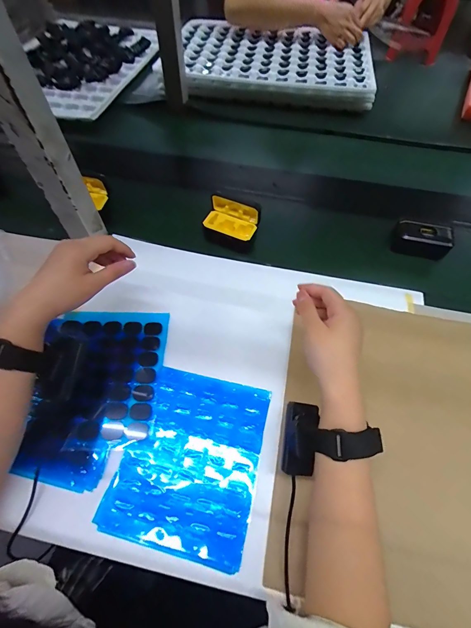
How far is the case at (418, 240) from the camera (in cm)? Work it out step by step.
Opposite edges: (391, 235), (453, 245)
Actual size ≈ 10.4 cm
Size in the image = √((453 - 391)² + (245 - 235)²) = 63 px
Focal length ≈ 310 px
Depth = focal length · actual size / size in the image = 310 · 10.4 / 63 = 51.2 cm
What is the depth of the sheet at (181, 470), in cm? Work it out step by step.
Opposite edges: (221, 380), (164, 552)
Actual size ≈ 20.9 cm
Size in the image = √((221 - 164)² + (552 - 380)²) = 181 px
Depth = focal length · actual size / size in the image = 310 · 20.9 / 181 = 35.8 cm
